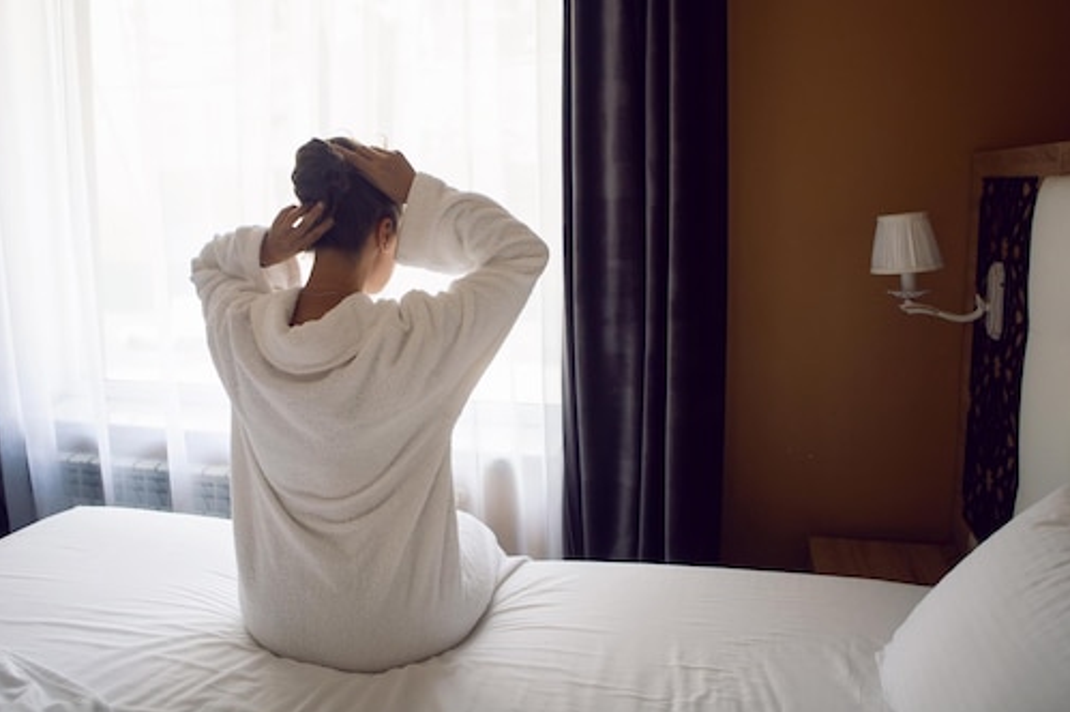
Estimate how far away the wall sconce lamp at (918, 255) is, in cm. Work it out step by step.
Opposite edges: (870, 272), (1005, 272)
Actual span ≈ 27.6 cm
Apparent span = 1005 - 870 = 135 px
Focal length ≈ 790 px
Depth = focal length * actual span / apparent span = 790 * 27.6 / 135 = 161.5 cm
